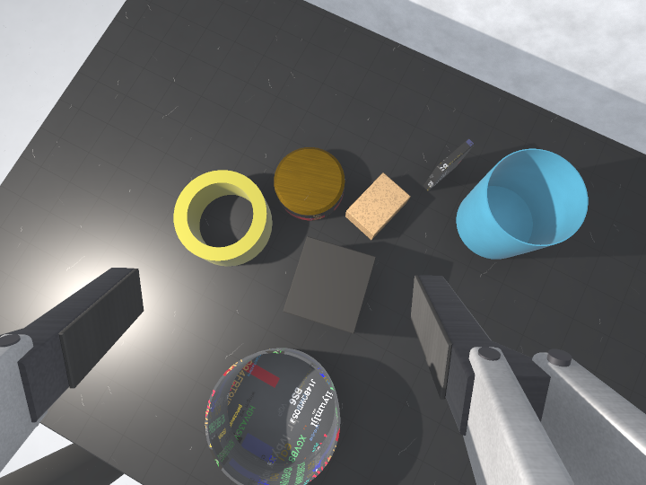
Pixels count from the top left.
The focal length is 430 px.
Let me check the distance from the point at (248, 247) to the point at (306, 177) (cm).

10.8

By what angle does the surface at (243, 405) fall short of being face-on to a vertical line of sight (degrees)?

0

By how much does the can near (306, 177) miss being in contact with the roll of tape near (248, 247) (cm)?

1.5

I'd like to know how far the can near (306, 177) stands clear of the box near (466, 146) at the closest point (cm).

9.9

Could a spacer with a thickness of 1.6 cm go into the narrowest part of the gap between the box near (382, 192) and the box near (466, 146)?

yes

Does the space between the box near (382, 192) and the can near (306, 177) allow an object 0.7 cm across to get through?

yes

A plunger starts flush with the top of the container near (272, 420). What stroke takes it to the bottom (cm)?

7.4

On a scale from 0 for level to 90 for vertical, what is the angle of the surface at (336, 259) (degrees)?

0

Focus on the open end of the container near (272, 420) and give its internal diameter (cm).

12.7

